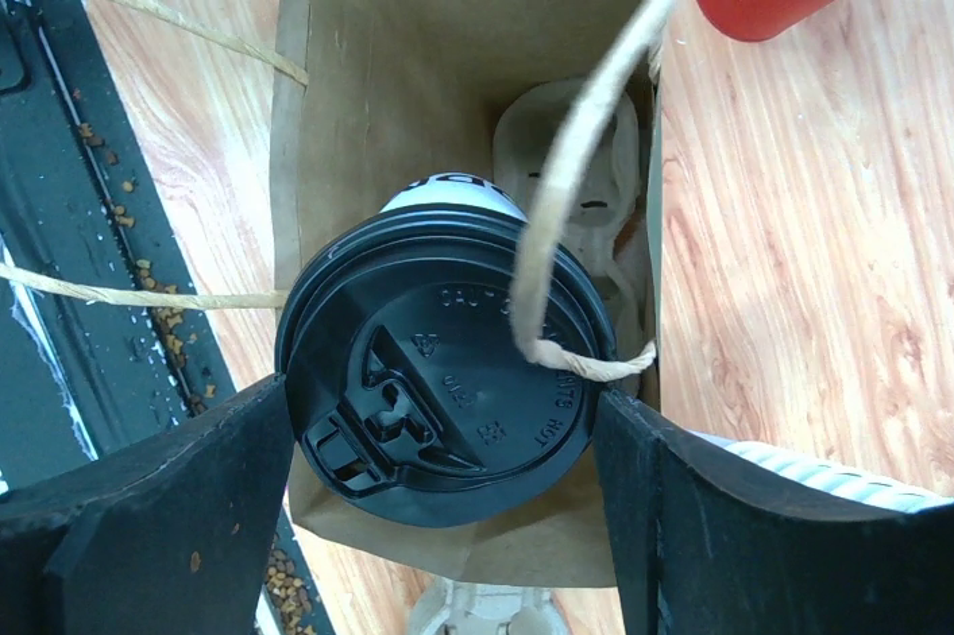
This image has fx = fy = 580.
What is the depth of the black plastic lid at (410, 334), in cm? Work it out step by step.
Physical size ≈ 8.0 cm
Edges: (356, 228), (500, 511)
Size in pixels = √((500 − 356)² + (511 − 228)²) = 318 px
Distance from the camera = focal length × physical size / size in pixels = 580 × 8.0 / 318 = 14.6 cm
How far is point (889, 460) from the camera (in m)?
0.53
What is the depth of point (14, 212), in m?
0.36
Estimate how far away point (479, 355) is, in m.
0.13
